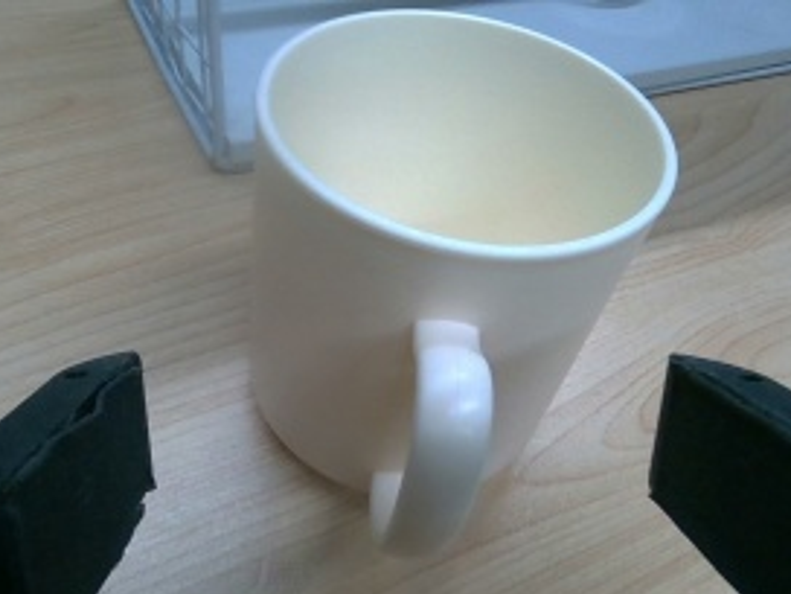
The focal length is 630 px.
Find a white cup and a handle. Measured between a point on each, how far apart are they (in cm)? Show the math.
White cup: at (466, 155), depth ≈ 16.9 cm
Handle: at (426, 496), depth ≈ 9.9 cm
Gap in the image plane ≈ 7.8 cm
Depth gap = 16.9 − 9.9 = 7.0 cm
Total distance = √(gap in the image plane² + depth gap²) = √(7.8² + 7.0²) = 10.5 cm
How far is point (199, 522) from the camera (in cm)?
16.0
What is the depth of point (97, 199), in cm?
23.0
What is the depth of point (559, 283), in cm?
10.5
